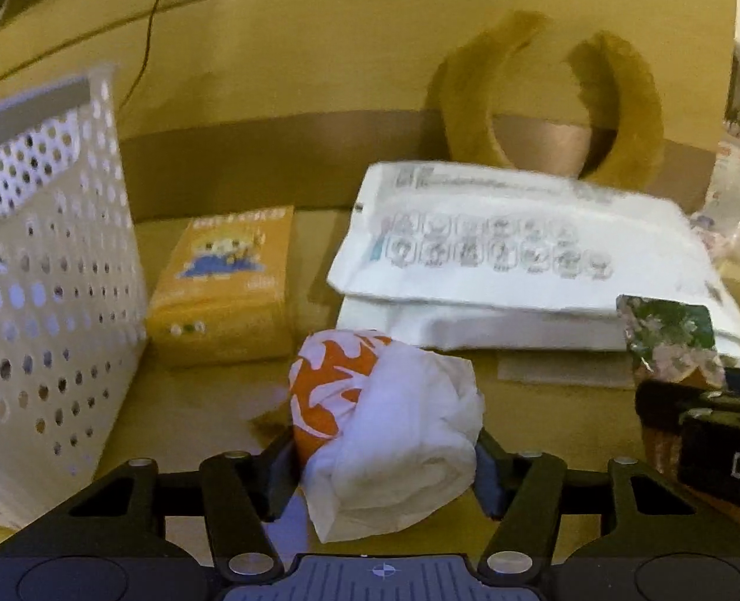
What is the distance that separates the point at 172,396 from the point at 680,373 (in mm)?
252

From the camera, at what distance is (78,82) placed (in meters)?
0.138

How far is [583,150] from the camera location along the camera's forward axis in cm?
33.7

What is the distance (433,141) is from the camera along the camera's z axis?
35.2 centimetres

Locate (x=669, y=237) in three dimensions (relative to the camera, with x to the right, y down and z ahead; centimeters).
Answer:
(20.0, -4.5, 24.5)

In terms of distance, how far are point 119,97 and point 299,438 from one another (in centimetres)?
38.1

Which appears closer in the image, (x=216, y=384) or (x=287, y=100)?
(x=216, y=384)

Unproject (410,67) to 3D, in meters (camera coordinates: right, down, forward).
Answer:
(0.032, -0.187, 0.317)

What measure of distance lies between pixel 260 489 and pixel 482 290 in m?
0.159

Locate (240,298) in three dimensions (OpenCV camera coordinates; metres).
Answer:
(-0.066, -0.002, 0.218)

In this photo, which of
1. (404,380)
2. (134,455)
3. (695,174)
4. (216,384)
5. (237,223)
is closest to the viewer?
(404,380)

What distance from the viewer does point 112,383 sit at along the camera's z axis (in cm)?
19.7

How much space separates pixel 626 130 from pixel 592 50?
0.072 meters

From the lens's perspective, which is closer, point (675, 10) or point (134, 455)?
point (134, 455)

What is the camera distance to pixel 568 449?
0.183m

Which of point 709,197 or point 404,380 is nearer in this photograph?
point 404,380

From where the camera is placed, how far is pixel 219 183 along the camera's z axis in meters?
0.391

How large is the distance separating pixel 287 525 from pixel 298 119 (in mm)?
312

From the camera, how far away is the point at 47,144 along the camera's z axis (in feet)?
0.438

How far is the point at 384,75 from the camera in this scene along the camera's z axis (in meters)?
0.323

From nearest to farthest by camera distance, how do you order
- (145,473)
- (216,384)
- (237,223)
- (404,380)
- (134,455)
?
(145,473), (404,380), (134,455), (216,384), (237,223)

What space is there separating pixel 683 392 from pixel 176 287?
245 millimetres

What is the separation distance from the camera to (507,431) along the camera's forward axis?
0.195 m
